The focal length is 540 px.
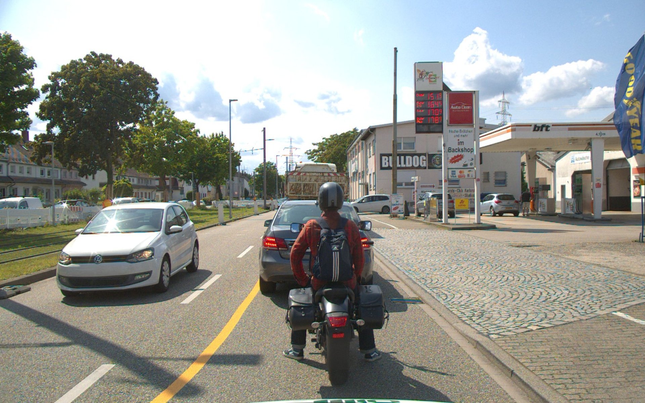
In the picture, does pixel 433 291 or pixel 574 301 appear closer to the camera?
pixel 574 301

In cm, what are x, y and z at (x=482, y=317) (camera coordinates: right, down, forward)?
(197, 145, 690)

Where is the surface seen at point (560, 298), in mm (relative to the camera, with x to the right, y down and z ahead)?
(3348, 1371, 7792)

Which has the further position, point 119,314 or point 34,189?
point 34,189

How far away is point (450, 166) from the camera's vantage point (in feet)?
84.4

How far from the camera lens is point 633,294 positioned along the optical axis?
7.85 m

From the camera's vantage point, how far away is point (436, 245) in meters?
16.2

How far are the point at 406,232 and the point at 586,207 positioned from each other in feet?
44.7

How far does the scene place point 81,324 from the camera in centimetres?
675

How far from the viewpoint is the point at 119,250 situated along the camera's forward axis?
350 inches

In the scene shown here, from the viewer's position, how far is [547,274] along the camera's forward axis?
973 cm

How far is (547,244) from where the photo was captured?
1570cm

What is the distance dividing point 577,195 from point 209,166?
171 feet

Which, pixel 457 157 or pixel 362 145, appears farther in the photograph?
pixel 362 145

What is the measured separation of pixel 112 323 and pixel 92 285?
7.62 ft

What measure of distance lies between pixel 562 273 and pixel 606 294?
217 cm

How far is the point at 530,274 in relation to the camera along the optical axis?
986 centimetres

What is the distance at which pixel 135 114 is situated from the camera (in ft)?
139

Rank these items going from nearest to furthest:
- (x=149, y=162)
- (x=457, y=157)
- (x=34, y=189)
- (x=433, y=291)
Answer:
(x=433, y=291), (x=457, y=157), (x=149, y=162), (x=34, y=189)

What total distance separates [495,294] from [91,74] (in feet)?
126

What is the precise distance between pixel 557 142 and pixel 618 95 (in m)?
15.1

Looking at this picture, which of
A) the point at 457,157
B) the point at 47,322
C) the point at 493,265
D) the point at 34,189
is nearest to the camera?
the point at 47,322

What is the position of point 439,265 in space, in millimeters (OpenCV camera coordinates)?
(2456, 1408, 11892)
